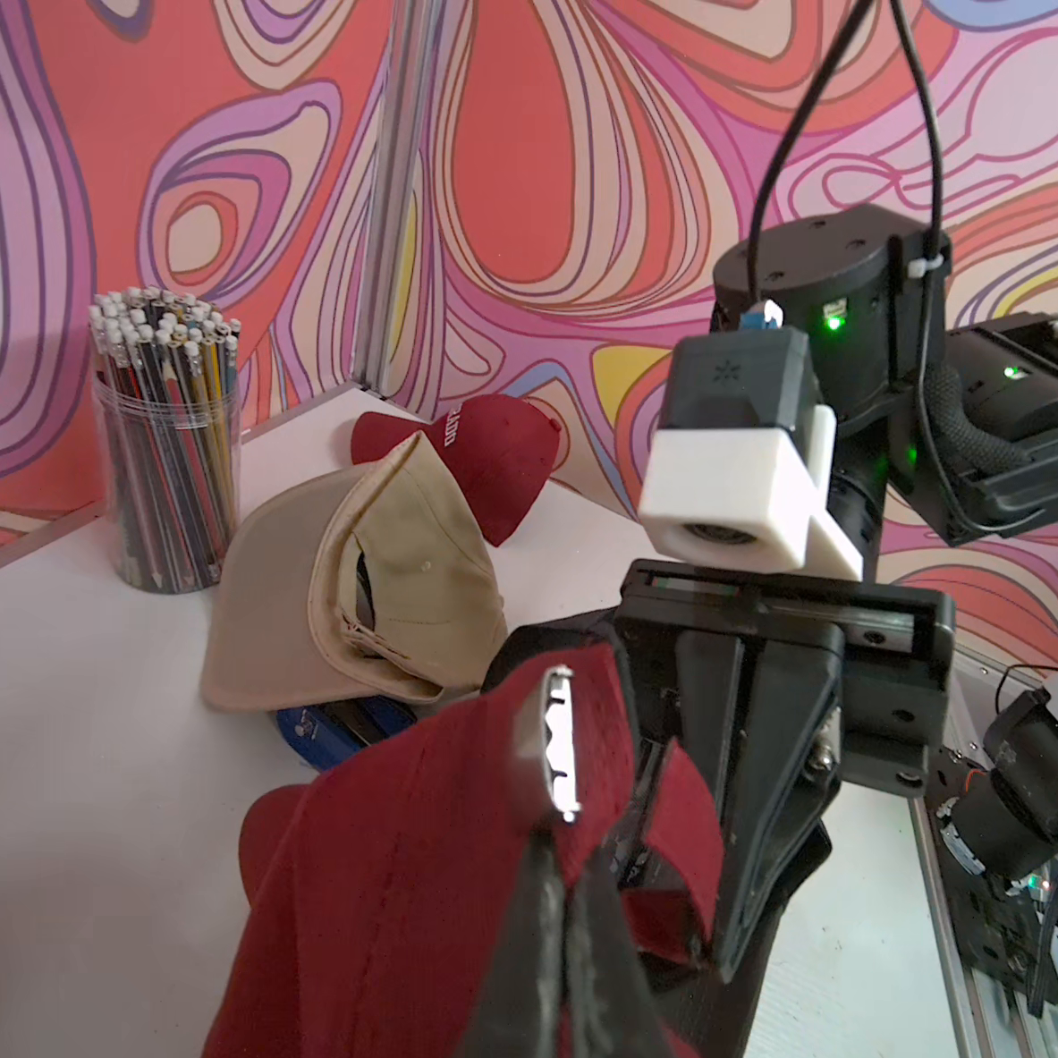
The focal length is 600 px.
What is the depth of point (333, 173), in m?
0.644
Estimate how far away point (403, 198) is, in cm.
72.8
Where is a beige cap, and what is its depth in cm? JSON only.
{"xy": [297, 646], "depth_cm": 40.2}
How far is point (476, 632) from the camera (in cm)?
47.2
